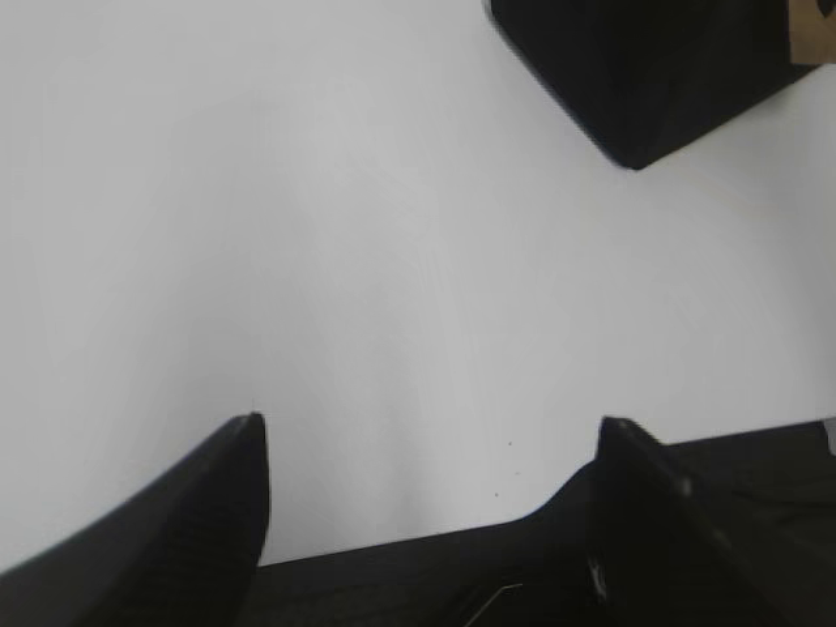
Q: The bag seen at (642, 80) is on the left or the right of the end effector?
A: right
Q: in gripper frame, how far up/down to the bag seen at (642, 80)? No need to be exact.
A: up by 0.05m
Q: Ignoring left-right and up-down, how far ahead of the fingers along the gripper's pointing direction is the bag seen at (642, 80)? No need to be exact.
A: about 0.27m
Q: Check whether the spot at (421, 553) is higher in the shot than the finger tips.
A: no
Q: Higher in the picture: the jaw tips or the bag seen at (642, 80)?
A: the bag seen at (642, 80)
